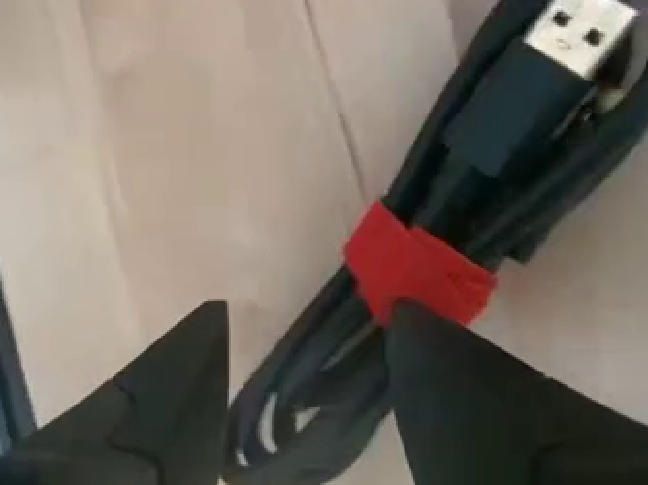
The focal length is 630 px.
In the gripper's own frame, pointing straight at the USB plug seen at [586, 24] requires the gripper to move up.
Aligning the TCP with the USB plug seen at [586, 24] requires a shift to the right.
